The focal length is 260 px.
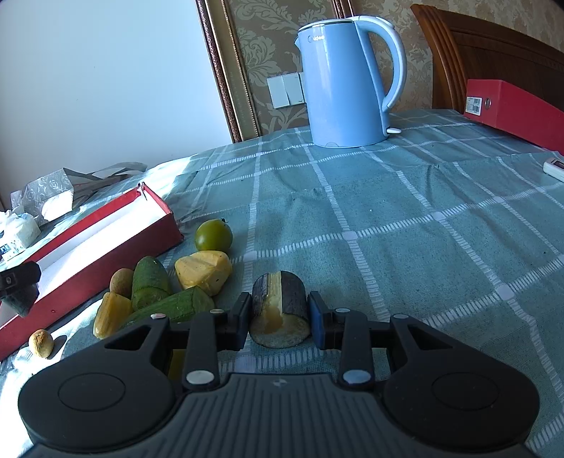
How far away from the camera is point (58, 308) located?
19.4cm

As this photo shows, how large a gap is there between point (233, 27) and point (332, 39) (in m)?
0.367

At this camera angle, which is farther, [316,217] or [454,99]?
[454,99]

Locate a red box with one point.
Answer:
[517, 112]

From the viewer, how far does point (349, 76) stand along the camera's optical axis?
1.237 feet

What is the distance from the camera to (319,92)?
0.414m

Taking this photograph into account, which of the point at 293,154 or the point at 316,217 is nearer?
the point at 316,217

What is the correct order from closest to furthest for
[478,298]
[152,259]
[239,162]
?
[478,298], [152,259], [239,162]

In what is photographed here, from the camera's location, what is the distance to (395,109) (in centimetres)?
72.8

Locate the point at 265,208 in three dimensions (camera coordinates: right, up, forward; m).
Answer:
(-0.019, 0.023, 0.299)

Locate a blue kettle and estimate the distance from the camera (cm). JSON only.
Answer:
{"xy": [347, 83], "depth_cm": 38.3}

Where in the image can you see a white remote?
[556,169]

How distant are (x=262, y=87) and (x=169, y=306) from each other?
654 mm

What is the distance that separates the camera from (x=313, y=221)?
253 mm

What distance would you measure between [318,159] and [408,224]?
220 mm

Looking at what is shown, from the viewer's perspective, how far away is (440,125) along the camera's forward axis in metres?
0.465

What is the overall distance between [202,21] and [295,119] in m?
0.386

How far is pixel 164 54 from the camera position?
59.7cm

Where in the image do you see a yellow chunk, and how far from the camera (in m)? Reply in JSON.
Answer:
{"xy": [204, 271], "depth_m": 0.186}

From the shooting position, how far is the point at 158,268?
0.199 meters

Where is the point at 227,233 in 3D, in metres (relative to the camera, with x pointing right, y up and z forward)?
(-0.048, -0.004, 0.234)

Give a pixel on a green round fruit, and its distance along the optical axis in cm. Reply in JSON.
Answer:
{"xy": [214, 235], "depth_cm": 22.7}
